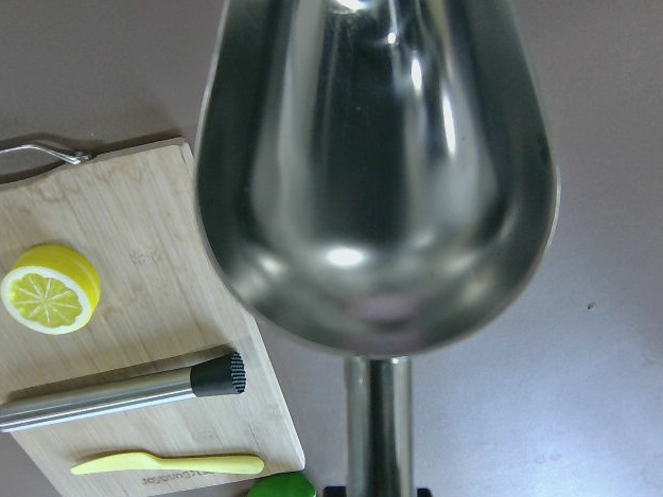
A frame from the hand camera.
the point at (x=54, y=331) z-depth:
0.347 m
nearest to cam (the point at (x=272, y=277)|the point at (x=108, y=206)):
The point at (x=272, y=277)
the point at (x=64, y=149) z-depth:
0.316 m
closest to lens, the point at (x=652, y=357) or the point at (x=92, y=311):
The point at (x=92, y=311)
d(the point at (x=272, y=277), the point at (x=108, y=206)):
0.238 m
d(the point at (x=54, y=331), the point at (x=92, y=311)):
0.033 m
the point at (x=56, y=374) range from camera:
0.394 m
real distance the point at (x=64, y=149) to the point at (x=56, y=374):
0.188 m
